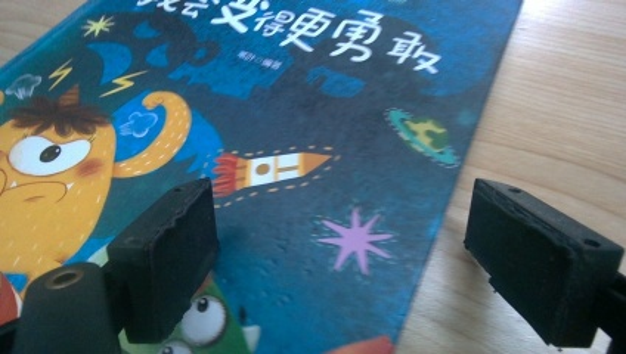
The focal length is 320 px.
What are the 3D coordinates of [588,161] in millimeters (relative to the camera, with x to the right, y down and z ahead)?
(100, -5, 116)

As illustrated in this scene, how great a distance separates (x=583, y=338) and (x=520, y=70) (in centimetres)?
11.7

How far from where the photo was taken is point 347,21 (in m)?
0.152

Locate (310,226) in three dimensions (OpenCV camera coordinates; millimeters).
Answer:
(-1, 16, 103)

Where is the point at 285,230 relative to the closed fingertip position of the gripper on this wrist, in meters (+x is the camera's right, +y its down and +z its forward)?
(-0.017, 0.011, -0.010)

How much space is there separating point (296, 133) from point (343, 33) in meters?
0.060

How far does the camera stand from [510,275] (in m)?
0.073

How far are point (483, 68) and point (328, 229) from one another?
0.302 ft

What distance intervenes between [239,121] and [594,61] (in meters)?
0.153

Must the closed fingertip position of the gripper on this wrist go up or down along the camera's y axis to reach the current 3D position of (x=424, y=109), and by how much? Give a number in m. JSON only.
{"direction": "up", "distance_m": 0.032}

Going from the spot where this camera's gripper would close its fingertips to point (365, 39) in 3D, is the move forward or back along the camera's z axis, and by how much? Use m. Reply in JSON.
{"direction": "forward", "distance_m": 0.032}

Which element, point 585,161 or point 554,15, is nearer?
point 585,161

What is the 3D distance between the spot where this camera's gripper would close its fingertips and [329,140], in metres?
0.021

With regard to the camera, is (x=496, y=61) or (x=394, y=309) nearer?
(x=394, y=309)

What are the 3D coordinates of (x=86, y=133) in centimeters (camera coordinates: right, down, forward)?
(-9.4, -1.8, 13.3)

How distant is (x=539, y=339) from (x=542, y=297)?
4.0cm

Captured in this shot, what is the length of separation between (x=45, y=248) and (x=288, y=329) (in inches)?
3.50

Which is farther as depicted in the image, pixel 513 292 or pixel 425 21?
pixel 425 21

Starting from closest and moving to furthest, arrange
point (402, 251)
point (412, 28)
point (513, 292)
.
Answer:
point (513, 292)
point (402, 251)
point (412, 28)

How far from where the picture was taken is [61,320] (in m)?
0.048

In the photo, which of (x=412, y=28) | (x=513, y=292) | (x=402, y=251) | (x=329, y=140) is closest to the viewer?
(x=513, y=292)

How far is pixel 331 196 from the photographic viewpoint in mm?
107

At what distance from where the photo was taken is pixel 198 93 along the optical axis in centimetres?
13.8

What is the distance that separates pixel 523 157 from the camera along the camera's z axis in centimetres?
11.9

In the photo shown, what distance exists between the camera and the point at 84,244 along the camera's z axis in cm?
10.8

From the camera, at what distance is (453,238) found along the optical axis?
10.7cm

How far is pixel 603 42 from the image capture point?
0.143 metres
